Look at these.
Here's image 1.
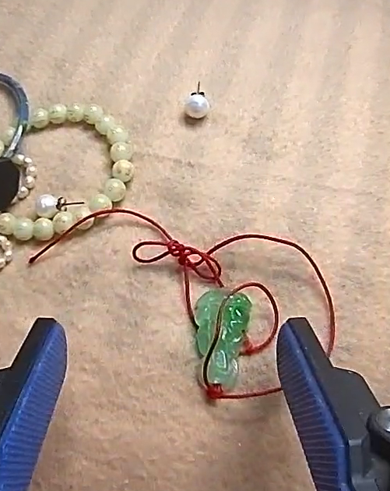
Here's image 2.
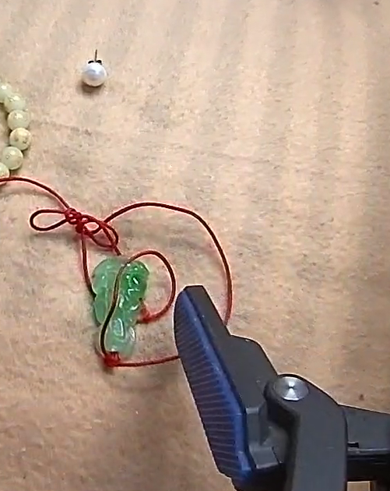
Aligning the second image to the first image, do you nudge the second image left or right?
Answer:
right
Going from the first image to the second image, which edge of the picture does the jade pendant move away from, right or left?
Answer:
right
